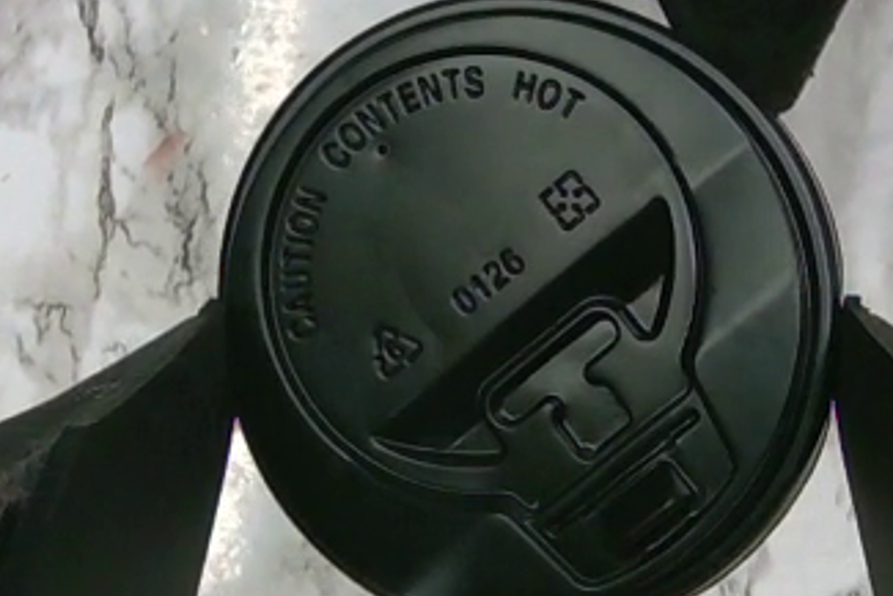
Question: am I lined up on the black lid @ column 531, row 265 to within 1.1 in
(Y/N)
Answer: Y.

